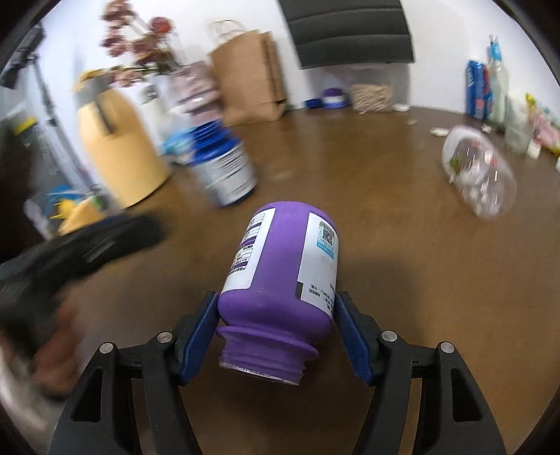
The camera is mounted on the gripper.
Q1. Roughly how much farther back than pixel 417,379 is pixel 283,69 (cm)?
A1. Depth-wise, pixel 283,69 exceeds pixel 417,379 by 37.1cm.

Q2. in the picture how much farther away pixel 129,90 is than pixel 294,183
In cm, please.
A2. Measured from the camera, pixel 129,90 sits behind pixel 294,183 by 17.3cm.

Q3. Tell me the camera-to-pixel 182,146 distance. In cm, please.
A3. Pixel 182,146 appears at a camera distance of 40.0cm.

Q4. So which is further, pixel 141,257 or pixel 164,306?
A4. When pixel 141,257 and pixel 164,306 are compared by camera distance, the farther is pixel 141,257.

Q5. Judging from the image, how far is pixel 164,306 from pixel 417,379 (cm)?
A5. distance from pixel 164,306 to pixel 417,379 is roughly 21.3cm

